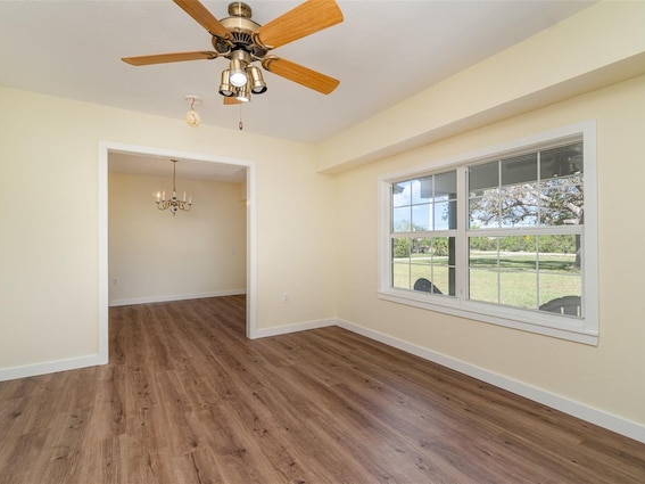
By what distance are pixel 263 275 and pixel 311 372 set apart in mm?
1596

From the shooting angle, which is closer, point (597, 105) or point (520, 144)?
point (597, 105)

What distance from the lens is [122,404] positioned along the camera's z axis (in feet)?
7.89

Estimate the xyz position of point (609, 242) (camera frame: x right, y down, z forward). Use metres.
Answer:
(1.91, 0.00, 2.05)

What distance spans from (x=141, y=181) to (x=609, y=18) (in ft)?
23.4

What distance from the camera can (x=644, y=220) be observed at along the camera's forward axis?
1914 mm

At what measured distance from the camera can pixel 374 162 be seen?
3995 mm

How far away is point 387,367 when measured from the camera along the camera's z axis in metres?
3.10

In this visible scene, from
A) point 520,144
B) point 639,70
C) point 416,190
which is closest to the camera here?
point 639,70

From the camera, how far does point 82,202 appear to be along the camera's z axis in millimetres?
3148

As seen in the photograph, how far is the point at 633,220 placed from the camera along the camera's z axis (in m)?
1.96

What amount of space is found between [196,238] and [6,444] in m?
5.34

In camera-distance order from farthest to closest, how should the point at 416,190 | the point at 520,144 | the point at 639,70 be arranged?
the point at 416,190 → the point at 520,144 → the point at 639,70

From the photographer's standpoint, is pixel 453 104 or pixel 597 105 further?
pixel 453 104

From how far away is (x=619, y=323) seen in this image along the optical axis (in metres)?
2.01

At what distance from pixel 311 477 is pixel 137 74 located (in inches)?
127

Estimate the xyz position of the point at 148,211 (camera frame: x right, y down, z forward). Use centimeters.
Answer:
(-366, -65, 651)

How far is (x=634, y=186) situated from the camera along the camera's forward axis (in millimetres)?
1955

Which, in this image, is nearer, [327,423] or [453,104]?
[327,423]

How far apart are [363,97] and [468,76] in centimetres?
95

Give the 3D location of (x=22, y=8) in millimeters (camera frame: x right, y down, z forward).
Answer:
(-1830, -1422, 1889)

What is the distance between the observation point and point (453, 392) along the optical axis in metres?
2.56

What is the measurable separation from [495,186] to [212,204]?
238 inches
